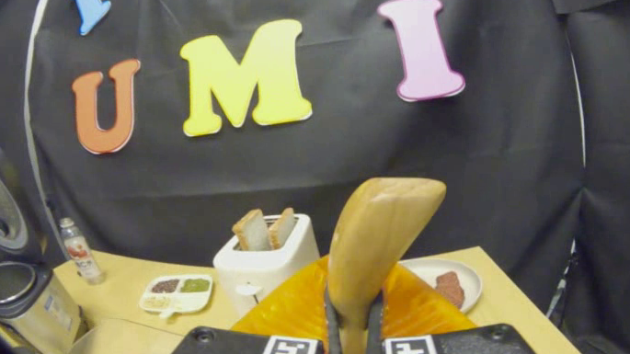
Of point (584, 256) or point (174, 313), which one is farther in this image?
point (584, 256)

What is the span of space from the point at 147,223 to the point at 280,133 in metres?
0.536

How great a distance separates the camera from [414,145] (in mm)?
667

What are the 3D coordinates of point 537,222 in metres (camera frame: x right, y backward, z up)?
(0.612, -0.652, -0.169)

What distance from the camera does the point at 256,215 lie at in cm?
51.5

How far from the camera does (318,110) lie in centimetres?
69.4

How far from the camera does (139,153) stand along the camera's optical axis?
76.9 centimetres

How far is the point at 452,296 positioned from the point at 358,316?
1.366ft

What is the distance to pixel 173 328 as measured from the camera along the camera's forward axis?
16.99 inches

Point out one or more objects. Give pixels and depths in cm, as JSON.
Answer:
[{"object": "wooden spoon", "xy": [382, 237], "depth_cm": 9.2}]

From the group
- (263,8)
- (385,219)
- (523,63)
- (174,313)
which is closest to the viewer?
(385,219)

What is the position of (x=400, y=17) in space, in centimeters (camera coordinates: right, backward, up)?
(20.7, -61.4, 44.6)

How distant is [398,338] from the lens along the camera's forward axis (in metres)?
0.070

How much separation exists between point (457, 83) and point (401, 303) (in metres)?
0.678

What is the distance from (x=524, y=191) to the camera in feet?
2.106

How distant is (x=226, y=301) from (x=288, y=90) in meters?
0.563

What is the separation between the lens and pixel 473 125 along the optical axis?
0.635 m

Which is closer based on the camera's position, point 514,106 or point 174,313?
point 174,313
